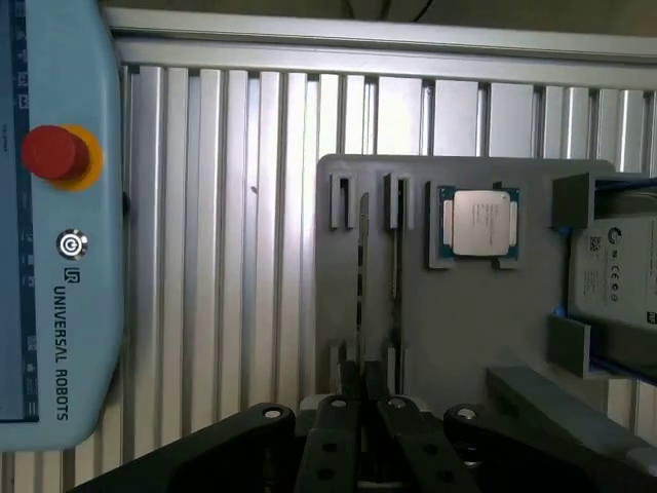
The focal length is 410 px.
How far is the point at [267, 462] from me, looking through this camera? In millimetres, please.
approx. 98 millimetres
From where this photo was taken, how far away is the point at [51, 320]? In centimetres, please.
approx. 23.4 centimetres
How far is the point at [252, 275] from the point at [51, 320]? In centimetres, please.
approx. 12.1 centimetres
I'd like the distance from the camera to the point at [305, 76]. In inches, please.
approx. 10.9 inches
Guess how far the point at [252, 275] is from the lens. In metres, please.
approx. 0.280 metres
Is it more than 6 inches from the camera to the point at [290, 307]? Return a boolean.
true
